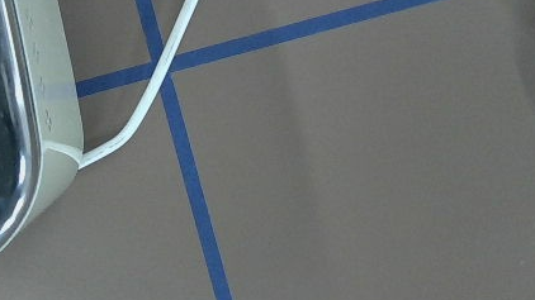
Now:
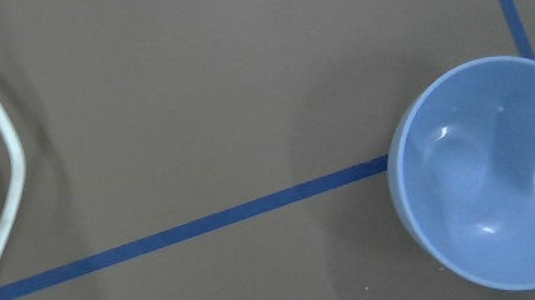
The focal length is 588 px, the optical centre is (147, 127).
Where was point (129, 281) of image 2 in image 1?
[312, 56]
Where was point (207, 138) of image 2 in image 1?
out of view
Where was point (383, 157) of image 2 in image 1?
out of view
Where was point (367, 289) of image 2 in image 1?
out of view
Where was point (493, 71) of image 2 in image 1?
out of view
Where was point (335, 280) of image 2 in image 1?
[521, 68]
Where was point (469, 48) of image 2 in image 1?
out of view
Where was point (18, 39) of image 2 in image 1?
out of view
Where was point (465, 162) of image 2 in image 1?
out of view
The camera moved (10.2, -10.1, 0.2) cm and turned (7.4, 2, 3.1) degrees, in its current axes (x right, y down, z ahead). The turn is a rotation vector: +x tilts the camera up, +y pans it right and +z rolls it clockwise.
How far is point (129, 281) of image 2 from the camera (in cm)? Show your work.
Same point in image 1: (312, 56)
Lens distortion: small
With the camera's turn undone = (312, 56) rotated by (-7.4, -2, -3.1) degrees = (287, 124)
Disparity in x = 287 − 129 = 158 px
Pixels from centre = 287 − 147 = 140 px
Depth = (focal length × move right − pixels from centre × move ahead) ÷ disparity = (588 × 10.2 − 140 × 0.2) ÷ 158 = (5997.6 − 28) ÷ 158 = 5969.6 ÷ 158 = 37.8 cm
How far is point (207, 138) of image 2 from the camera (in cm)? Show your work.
Same point in image 1: out of view, so can't triangulate
Depth by eye ≈ 39.2 cm
